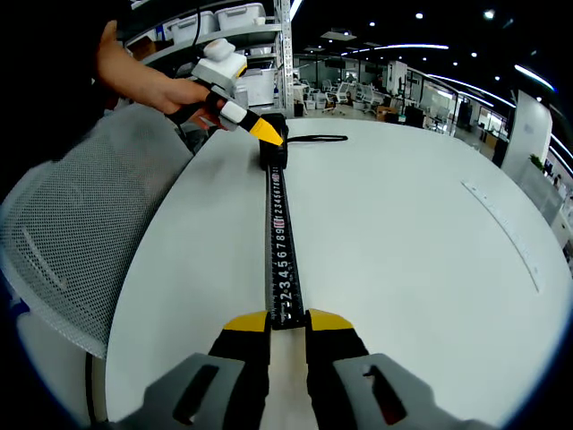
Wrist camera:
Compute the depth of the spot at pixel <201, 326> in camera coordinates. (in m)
Depth: 0.125 m.

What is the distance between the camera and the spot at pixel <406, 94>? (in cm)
That's 387.4 cm.

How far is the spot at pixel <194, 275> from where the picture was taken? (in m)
Depth: 0.161 m.

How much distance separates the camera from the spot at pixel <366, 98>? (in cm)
Roughly 422.4 cm.

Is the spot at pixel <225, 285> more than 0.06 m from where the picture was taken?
yes

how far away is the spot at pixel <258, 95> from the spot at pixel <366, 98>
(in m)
My estimate is 4.783 m.

